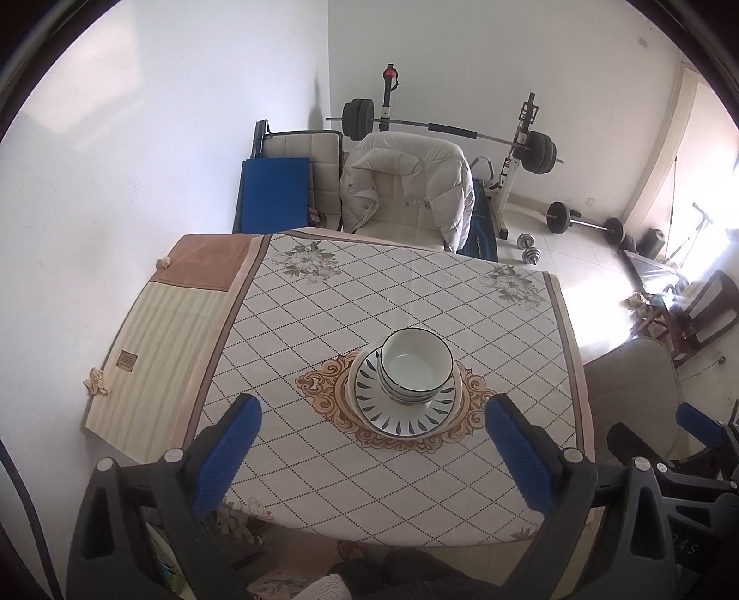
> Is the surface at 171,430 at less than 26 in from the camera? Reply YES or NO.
YES
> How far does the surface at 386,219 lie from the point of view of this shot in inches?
48.7 in
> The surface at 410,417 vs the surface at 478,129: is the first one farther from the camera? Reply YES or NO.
NO
